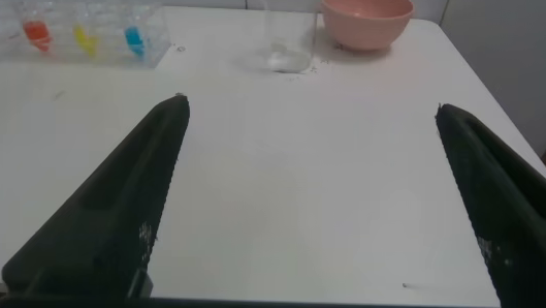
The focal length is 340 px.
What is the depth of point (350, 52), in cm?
55.4
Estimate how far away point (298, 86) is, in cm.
46.7
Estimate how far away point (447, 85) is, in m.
0.484
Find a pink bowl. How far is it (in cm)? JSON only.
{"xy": [375, 4], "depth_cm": 59.1}
